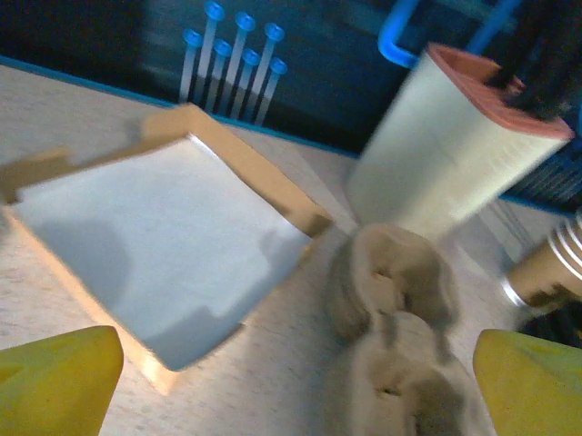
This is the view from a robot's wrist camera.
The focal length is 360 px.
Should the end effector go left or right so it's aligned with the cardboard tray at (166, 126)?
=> Left.
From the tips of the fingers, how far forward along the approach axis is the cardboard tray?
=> 32.0cm.
